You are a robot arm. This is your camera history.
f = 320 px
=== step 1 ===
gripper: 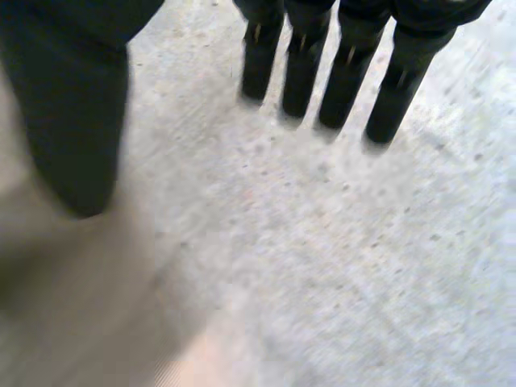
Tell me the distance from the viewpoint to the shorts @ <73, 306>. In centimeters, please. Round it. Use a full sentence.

The shorts @ <73, 306> appear at a camera distance of 45 cm.

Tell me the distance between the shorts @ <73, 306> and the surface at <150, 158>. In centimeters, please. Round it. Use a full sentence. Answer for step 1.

The 3D distance between the shorts @ <73, 306> and the surface at <150, 158> comes to 24 cm.

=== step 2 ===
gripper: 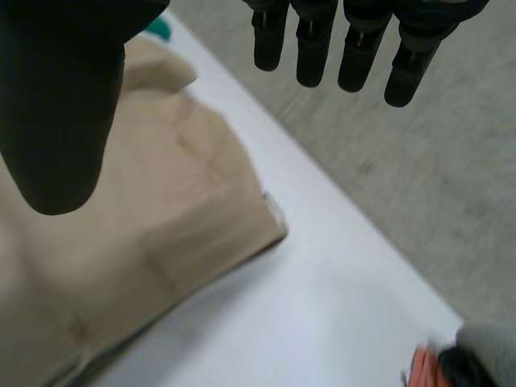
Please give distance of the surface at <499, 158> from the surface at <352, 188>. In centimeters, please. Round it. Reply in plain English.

Straight-line distance, the surface at <499, 158> to the surface at <352, 188>: 25 cm.

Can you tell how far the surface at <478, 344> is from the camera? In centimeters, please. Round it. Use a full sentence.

The camera is separated from the surface at <478, 344> by 34 cm.

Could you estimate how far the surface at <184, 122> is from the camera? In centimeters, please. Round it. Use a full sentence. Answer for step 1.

The distance between the lens and the surface at <184, 122> is 51 cm.

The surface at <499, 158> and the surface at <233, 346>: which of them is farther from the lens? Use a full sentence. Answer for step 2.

Of the surface at <499, 158> and the surface at <233, 346>, the camera is farther from the surface at <499, 158>.

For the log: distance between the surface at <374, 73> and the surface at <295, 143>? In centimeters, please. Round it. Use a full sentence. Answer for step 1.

The surface at <374, 73> and the surface at <295, 143> are 18 cm apart.

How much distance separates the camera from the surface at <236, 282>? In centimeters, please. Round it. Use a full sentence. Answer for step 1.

From where the picture was taken, the surface at <236, 282> is about 46 cm away.

